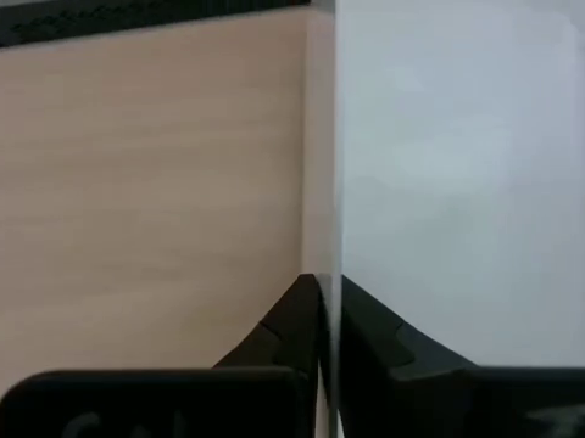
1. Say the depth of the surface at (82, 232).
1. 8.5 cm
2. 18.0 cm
2
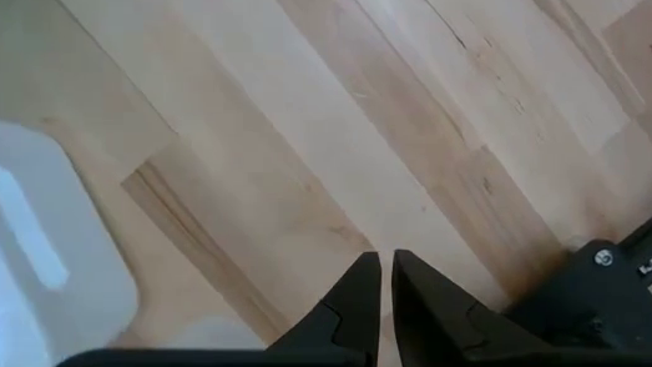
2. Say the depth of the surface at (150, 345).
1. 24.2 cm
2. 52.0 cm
1
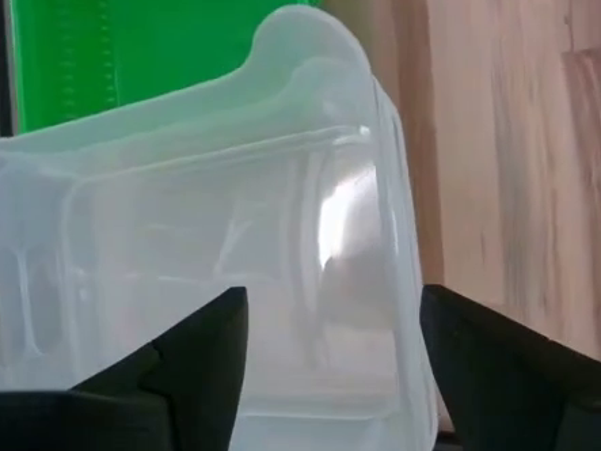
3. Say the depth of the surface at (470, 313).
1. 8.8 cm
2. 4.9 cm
1
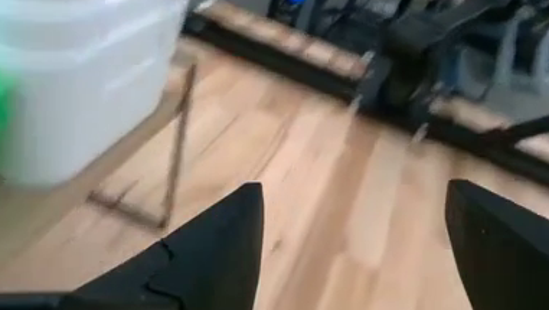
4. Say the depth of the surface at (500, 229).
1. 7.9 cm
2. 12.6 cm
1
